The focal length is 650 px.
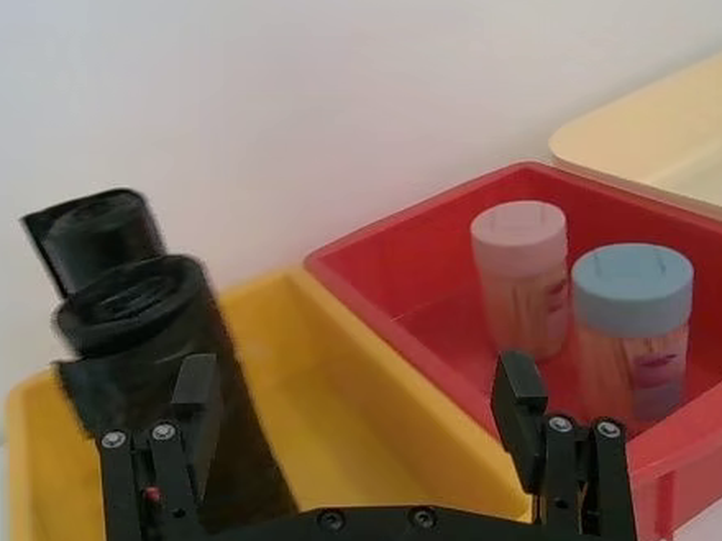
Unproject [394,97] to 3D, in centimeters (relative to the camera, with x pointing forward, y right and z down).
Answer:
(48.0, 2.4, -12.5)

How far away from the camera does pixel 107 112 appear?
0.379 m

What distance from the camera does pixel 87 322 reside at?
0.196 metres

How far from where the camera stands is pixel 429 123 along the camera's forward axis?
0.503m

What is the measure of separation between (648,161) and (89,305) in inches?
19.71

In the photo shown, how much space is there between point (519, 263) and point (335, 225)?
16.3 centimetres

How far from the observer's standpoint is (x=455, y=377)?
0.943 feet

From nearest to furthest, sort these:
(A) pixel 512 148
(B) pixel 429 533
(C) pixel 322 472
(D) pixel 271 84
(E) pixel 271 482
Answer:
(B) pixel 429 533, (E) pixel 271 482, (C) pixel 322 472, (D) pixel 271 84, (A) pixel 512 148

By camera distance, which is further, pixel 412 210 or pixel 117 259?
pixel 412 210

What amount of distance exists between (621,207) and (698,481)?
194 mm

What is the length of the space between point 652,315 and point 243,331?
9.38 inches

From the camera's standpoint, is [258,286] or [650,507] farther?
[258,286]

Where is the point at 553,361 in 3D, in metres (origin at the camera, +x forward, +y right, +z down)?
(0.395, 0.118, 0.056)

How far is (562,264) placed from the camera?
37.0cm

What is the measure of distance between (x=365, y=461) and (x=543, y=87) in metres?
0.361

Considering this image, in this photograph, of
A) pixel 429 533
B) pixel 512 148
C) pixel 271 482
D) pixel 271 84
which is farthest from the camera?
pixel 512 148

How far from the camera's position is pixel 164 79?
15.41 inches

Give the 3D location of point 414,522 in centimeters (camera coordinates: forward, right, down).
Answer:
(11.5, 1.0, 4.6)

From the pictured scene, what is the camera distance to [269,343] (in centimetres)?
41.8

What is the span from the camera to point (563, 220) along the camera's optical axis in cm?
36.9

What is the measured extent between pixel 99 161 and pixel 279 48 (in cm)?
13.5

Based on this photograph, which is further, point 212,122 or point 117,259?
point 212,122

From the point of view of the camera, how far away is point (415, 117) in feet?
1.623
